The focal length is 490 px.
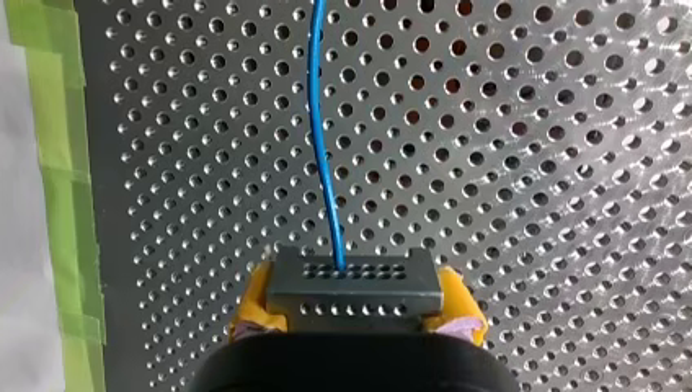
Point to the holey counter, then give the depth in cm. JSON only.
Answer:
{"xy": [529, 164], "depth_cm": 28.6}

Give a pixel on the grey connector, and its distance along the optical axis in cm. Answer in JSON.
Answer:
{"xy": [351, 283], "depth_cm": 11.4}

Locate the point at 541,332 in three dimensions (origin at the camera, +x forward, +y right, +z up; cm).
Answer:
(32.8, 12.8, -8.1)

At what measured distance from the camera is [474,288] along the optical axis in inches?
12.81

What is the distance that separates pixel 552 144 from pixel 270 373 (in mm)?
247

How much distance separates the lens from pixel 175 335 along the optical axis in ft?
1.290

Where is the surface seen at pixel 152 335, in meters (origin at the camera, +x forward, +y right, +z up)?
(0.398, -0.158, -0.102)

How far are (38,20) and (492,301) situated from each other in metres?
0.343

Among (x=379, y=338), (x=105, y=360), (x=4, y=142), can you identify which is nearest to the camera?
(x=379, y=338)

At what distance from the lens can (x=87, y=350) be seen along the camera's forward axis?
1.376 ft

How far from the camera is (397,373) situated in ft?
0.254

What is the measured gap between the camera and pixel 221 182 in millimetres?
332

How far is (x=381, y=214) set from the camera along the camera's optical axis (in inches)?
12.49

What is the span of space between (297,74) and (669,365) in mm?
303

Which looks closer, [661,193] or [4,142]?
[661,193]

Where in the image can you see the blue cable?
(319, 138)

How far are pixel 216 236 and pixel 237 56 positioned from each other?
0.126 meters

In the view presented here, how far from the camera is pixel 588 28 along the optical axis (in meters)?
0.254

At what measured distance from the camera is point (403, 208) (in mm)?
316

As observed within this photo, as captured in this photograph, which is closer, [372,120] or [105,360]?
[372,120]
